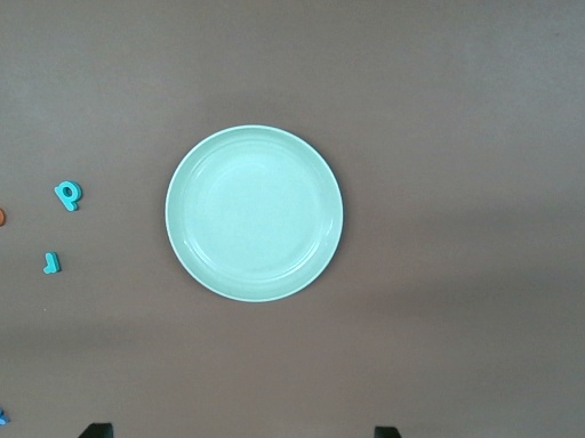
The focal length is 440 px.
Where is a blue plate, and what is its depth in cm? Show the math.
Position in the image: (255, 202)
Edges: (166, 213), (342, 213)
Apparent size = 342 - 166 = 176 px
True size ≈ 19.8 cm
Distance from the camera = focal length * true size / apparent size = 440 * 19.8 / 176 = 49.5 cm
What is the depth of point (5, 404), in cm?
60.4
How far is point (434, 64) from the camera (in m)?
0.47
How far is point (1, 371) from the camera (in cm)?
58.9
